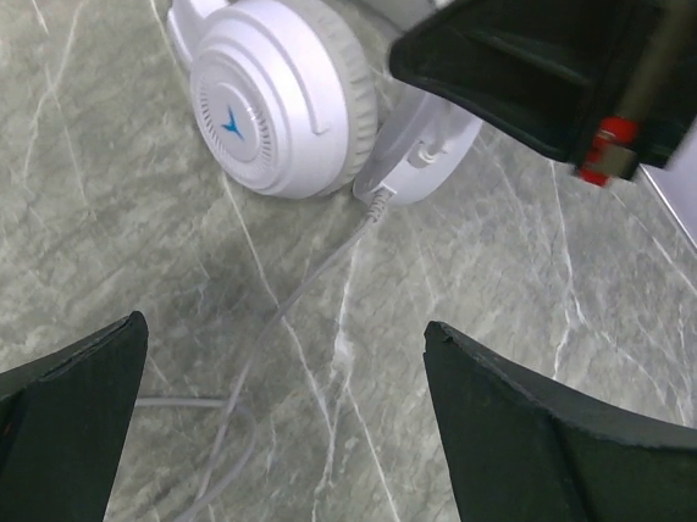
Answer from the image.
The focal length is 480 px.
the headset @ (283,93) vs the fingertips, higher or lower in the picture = higher
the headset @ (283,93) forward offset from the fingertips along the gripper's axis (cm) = 10.9
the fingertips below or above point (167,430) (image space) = above
